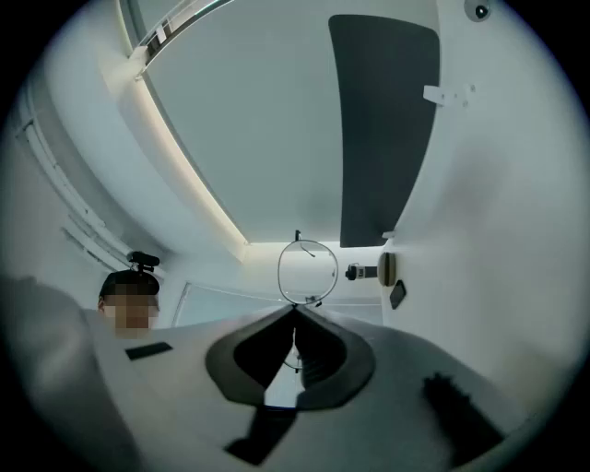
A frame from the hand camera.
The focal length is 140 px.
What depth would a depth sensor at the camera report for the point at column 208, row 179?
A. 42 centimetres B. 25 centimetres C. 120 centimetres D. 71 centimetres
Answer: D. 71 centimetres
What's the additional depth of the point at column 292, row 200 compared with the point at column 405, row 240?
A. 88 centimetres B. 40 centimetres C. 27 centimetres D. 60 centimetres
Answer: C. 27 centimetres
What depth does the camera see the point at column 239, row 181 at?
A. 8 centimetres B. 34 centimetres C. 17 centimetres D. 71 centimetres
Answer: D. 71 centimetres
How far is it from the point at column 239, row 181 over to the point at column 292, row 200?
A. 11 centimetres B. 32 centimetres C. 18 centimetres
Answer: B. 32 centimetres
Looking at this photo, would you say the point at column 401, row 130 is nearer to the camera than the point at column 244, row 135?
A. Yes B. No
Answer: A. Yes
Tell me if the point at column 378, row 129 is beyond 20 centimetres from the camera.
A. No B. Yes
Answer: B. Yes
